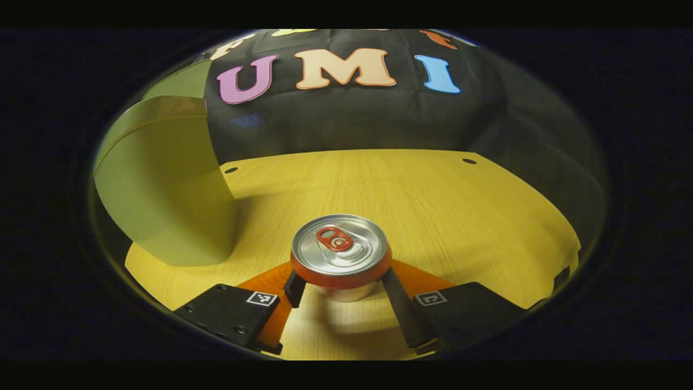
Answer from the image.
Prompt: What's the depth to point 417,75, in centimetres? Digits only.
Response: 44.4

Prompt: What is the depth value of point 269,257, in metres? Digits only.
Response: 0.214

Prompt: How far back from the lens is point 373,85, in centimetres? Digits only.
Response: 49.9

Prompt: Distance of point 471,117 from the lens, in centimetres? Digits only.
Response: 52.2

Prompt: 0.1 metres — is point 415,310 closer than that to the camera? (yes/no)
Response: Yes

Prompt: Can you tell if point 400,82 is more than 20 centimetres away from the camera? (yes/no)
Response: Yes

